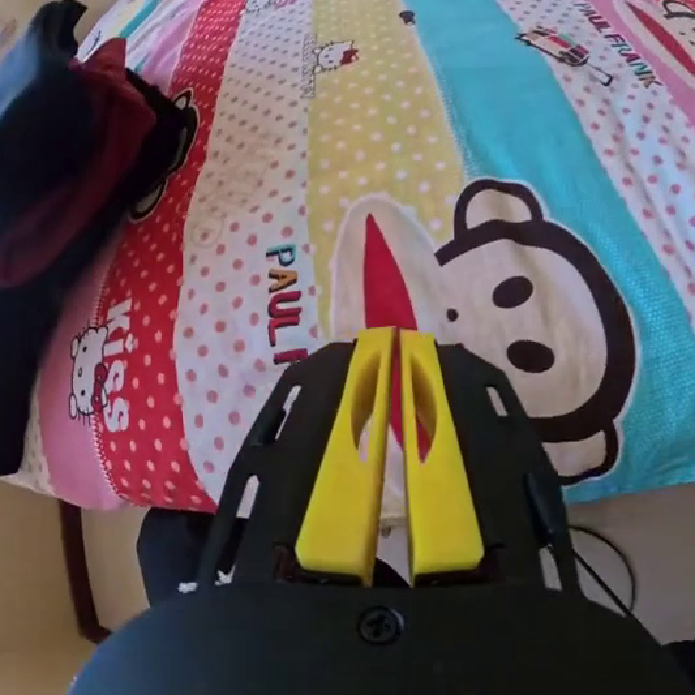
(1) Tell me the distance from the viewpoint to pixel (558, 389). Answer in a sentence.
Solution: In camera coordinates, pixel (558, 389) has a depth of 152 mm.
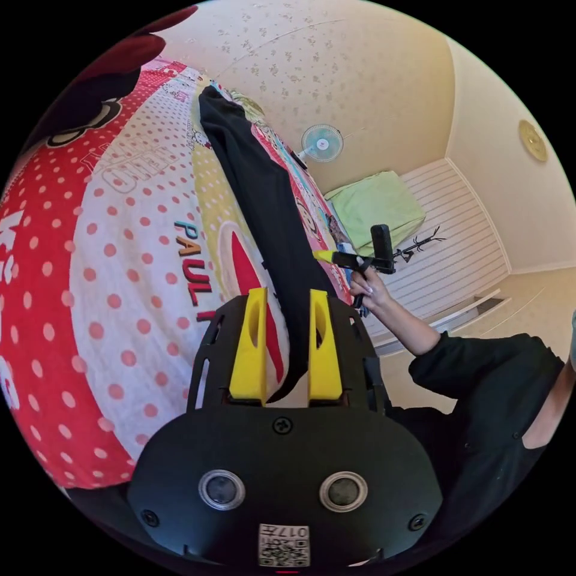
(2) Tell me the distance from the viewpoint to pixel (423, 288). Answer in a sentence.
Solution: In camera coordinates, pixel (423, 288) has a depth of 1923 mm.
